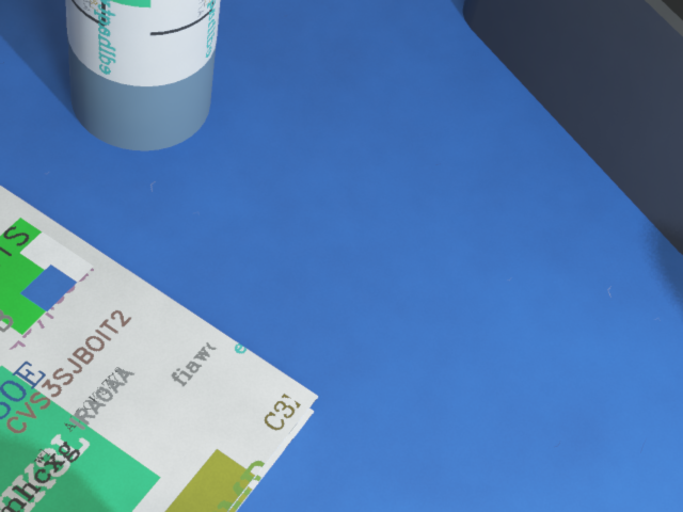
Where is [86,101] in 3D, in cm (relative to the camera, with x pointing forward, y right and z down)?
(48.9, -10.4, -6.3)

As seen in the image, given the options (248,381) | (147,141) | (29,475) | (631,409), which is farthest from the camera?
(147,141)

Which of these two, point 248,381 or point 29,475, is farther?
point 248,381

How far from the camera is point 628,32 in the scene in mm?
488

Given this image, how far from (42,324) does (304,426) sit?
10.3cm

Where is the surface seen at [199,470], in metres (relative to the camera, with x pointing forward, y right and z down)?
(0.411, -0.049, 0.074)

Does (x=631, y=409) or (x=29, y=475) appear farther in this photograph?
(x=631, y=409)

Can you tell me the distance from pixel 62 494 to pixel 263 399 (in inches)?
3.05

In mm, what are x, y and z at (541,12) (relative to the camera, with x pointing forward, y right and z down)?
(527, 88, -108)

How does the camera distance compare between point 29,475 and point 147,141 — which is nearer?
point 29,475

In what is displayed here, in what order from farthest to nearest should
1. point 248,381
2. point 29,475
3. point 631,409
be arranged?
point 631,409, point 248,381, point 29,475

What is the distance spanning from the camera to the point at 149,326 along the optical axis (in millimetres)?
440

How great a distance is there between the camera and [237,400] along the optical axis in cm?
42.8

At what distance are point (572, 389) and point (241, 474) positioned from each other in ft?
0.455

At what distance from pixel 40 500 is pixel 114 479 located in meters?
0.025

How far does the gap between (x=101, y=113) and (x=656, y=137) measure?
0.230m

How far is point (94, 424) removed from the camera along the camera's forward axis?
1.361 feet

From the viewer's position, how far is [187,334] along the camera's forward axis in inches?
17.36

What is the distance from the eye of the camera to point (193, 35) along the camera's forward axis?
0.460 m

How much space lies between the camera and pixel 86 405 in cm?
41.8

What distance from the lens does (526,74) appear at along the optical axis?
0.554m

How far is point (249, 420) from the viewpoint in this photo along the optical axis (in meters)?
0.425
